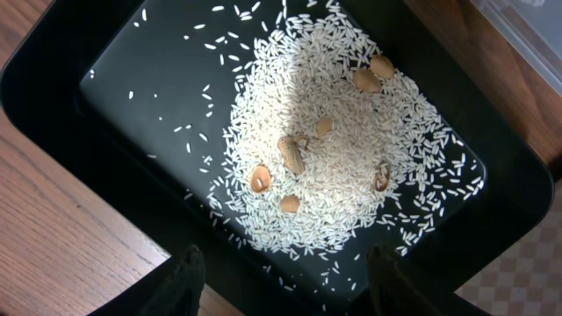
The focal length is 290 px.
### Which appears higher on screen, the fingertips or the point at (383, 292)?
the fingertips

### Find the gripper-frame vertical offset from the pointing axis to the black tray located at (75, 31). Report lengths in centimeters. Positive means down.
-6.7

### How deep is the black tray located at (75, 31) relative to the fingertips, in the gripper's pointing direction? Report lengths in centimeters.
9.9

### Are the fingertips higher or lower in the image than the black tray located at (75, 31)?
lower

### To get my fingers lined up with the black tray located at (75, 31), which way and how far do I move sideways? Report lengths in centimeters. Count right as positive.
-11.4

